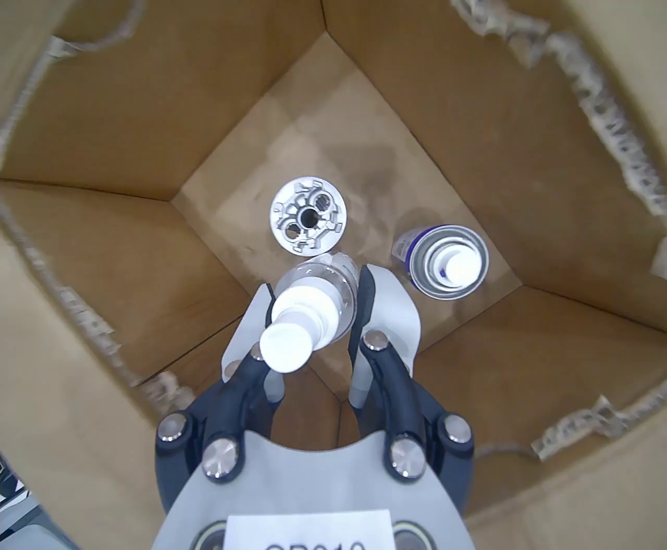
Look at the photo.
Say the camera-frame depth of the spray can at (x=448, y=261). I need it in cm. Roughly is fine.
~13 centimetres.
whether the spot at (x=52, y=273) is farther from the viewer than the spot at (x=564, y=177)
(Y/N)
Y.
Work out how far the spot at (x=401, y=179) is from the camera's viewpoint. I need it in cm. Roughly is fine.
~23 centimetres.
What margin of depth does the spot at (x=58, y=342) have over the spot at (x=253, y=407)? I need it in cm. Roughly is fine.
~5 centimetres.
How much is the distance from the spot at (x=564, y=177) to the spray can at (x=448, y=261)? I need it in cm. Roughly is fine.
~6 centimetres.
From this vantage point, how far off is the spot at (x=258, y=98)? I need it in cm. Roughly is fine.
~23 centimetres.
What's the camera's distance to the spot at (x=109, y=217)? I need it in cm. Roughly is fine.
~18 centimetres.
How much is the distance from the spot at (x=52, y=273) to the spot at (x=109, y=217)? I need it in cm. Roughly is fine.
~7 centimetres.
